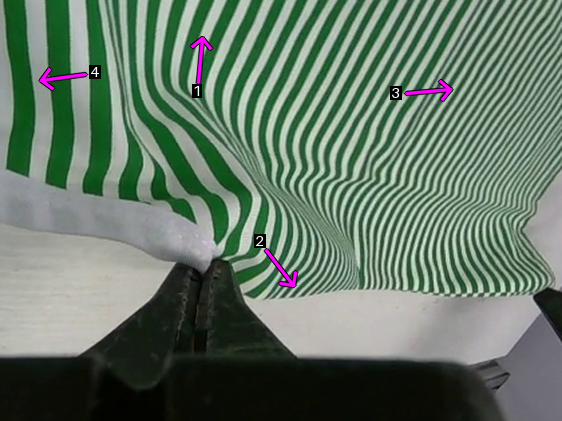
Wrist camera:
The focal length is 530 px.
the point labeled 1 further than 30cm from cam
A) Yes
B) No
B
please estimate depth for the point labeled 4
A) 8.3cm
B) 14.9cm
B
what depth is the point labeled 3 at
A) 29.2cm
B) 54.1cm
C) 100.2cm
A
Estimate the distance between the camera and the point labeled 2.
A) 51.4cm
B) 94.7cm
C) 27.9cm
C
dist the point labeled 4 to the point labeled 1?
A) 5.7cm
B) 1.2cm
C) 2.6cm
A
